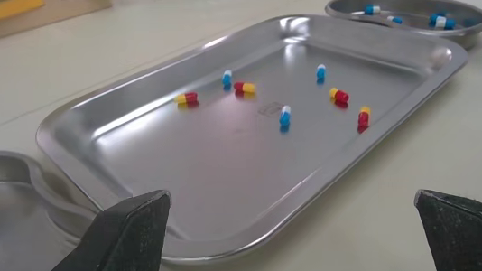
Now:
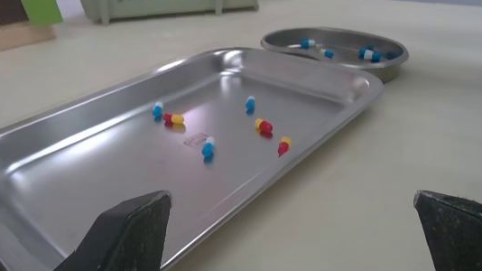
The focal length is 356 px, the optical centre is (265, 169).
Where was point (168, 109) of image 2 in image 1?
[237, 78]
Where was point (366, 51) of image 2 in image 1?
[438, 18]
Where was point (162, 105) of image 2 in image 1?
[230, 73]
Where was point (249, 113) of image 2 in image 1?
[320, 82]
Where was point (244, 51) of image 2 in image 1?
[310, 18]
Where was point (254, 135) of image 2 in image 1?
[330, 104]
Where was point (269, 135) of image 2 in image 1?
[344, 106]
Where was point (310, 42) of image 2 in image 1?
[375, 8]
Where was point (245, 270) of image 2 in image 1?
[339, 239]
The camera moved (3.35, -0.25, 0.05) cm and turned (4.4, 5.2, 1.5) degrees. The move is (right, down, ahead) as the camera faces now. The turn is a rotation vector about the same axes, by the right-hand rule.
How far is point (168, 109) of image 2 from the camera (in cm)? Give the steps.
Match in image 1: (237, 78)
Lens distortion: small
Without the rotation = (237, 78) rotated by (-4.4, -5.2, -1.5) degrees = (203, 107)
Disparity in x = 203 - 168 = 35 px
Pixels from centre = 203 - 265 = -62 px
Depth = (focal length * move right - pixels from centre * move ahead) / disparity = (356 * 3.35 - (-62) * 0.05) / 35 = (1192.6 - (-3.1)) / 35 = 1195.7 / 35 = 34.2 cm
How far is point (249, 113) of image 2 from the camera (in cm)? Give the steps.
Match in image 1: (320, 82)
Lens distortion: small
Without the rotation = (320, 82) rotated by (-4.4, -5.2, -1.5) degrees = (285, 110)
Disparity in x = 285 - 249 = 36 px
Pixels from centre = 285 - 265 = 20 px
Depth = (focal length * move right - pixels from centre * move ahead) / disparity = (356 * 3.35 - 20 * 0.05) / 36 = (1192.6 - 1) / 36 = 1191.6 / 36 = 33.1 cm
